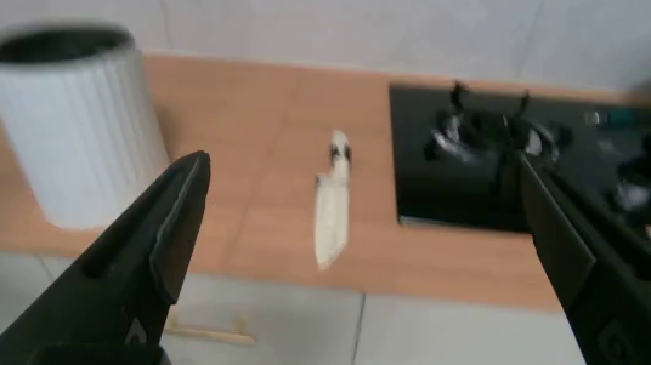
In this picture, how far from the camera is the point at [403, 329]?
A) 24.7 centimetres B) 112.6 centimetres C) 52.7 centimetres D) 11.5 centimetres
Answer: C)
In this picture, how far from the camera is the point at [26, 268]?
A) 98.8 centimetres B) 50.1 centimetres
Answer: B)
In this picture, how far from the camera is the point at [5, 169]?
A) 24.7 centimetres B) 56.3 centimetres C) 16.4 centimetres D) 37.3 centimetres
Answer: B)
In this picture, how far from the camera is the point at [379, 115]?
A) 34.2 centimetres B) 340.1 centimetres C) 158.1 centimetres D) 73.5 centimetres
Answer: D)
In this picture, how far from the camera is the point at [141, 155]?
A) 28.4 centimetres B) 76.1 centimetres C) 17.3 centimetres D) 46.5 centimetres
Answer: D)
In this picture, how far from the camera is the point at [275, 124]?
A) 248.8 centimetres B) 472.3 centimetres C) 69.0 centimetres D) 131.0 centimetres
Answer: C)
